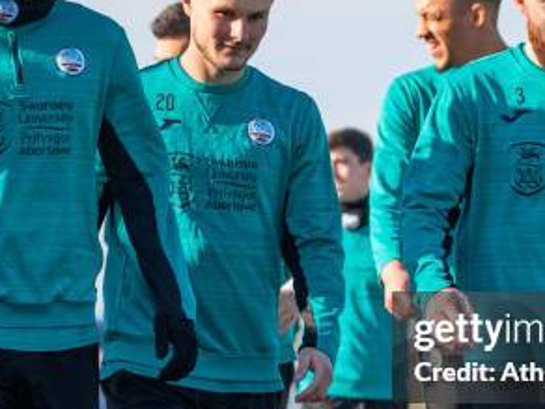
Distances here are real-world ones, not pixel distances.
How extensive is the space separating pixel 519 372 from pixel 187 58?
170 cm

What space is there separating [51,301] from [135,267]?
110cm

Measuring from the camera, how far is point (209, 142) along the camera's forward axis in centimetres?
927

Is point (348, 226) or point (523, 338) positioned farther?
point (348, 226)

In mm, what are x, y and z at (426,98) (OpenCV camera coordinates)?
(614, -424, 11015)

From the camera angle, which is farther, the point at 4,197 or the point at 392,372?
the point at 392,372

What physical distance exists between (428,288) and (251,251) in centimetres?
103

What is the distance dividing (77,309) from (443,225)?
4.08 feet

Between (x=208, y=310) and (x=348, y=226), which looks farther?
(x=348, y=226)

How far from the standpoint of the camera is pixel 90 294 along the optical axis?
8111 mm

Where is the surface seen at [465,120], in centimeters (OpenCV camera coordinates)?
(61, -27, 872)

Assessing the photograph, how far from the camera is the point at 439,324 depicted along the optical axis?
324 inches

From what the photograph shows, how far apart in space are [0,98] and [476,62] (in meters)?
1.76

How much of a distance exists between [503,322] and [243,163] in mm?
1163

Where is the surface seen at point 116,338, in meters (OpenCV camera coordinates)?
(-0.51, 0.44, 9.06)

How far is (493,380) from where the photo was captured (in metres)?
8.66

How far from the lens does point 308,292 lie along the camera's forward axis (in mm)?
9381

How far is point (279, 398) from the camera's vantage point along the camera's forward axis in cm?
943

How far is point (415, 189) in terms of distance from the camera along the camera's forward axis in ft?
28.3

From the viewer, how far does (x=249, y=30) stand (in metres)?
9.25

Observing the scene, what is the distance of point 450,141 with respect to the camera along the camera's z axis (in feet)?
28.5
